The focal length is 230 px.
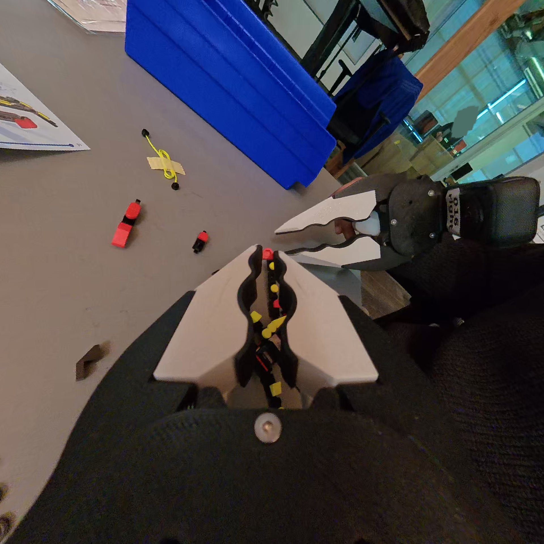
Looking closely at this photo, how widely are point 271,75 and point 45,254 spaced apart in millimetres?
280

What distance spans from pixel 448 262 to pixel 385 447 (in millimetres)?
389

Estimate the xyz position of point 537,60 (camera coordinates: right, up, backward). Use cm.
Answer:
(407.3, 324.3, -350.0)

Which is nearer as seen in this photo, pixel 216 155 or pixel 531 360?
pixel 531 360

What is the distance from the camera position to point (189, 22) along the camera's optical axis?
9.63 inches

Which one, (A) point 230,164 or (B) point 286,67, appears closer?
(A) point 230,164

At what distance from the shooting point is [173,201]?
21.8 cm

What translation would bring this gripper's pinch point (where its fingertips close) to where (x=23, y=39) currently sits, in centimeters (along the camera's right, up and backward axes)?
(-22.0, 19.2, -5.0)

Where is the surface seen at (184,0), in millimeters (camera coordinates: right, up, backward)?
(-89, 277, -233)

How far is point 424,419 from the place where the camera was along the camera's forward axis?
5.5 centimetres

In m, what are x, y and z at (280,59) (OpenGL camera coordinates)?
(0.015, 0.368, -0.395)

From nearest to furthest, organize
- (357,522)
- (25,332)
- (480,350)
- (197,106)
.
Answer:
(357,522) → (25,332) → (480,350) → (197,106)

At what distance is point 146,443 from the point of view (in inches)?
1.87

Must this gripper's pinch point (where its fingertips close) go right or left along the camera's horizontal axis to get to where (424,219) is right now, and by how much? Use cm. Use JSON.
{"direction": "right", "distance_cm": 14.7}

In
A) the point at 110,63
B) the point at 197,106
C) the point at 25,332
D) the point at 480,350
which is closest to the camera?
the point at 25,332

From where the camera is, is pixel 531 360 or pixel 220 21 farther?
pixel 220 21

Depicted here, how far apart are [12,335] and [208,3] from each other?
1.746 feet

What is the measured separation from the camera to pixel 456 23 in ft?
12.669

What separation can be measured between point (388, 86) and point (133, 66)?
2.369 m

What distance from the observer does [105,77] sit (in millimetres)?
242

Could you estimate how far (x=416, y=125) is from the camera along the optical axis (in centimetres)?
428.1

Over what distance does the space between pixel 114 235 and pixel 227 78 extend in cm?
24.2

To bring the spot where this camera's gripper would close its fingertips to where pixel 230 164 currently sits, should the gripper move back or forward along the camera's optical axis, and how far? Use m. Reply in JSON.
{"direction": "forward", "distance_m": 0.155}

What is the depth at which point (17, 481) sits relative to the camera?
95mm

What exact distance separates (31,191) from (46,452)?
0.152 m

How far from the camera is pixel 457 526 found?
0.038 m

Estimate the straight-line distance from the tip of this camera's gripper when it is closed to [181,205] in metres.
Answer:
0.123
